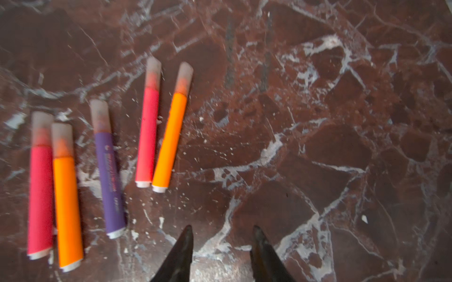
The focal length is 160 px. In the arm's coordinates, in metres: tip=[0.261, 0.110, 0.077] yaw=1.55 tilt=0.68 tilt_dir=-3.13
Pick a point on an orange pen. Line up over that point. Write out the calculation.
Orange pen: pixel (165, 162)
Going straight down, the gripper lands at: (220, 210)
Error right in the image ≈ -0.054 m
Error up in the image ≈ 0.044 m
Image right, in the arm's axes = (cos(yaw), sin(yaw)) = (cos(1.55), sin(1.55)) = (0.021, 1.000)
Image up, in the arm's axes = (-sin(yaw), cos(yaw)) = (-1.000, 0.021)
Move = error right × image right + error up × image up = -0.054 × (0.021, 1.000) + 0.044 × (-1.000, 0.021) = (-0.045, -0.053) m
Target = tip + move = (0.261, 0.110) + (-0.045, -0.053) = (0.216, 0.057) m
Distance to move = √((-0.045)² + (-0.053)²) = 0.070 m
Lined up before moving (within 0.02 m)? 0.070 ≥ 0.02, so no
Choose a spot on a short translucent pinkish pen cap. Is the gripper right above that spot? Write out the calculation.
Short translucent pinkish pen cap: pixel (41, 119)
Going straight down, the gripper lands at: (220, 210)
Error right in the image ≈ -0.191 m
Error up in the image ≈ 0.090 m
Image right, in the arm's axes = (cos(yaw), sin(yaw)) = (cos(1.55), sin(1.55)) = (0.021, 1.000)
Image up, in the arm's axes = (-sin(yaw), cos(yaw)) = (-1.000, 0.021)
Move = error right × image right + error up × image up = -0.191 × (0.021, 1.000) + 0.090 × (-1.000, 0.021) = (-0.094, -0.189) m
Target = tip + move = (0.261, 0.110) + (-0.094, -0.189) = (0.167, -0.079) m
Distance to move = √((-0.094)² + (-0.189)²) = 0.211 m
Lined up (within 0.02 m)? 0.211 ≥ 0.02, so no
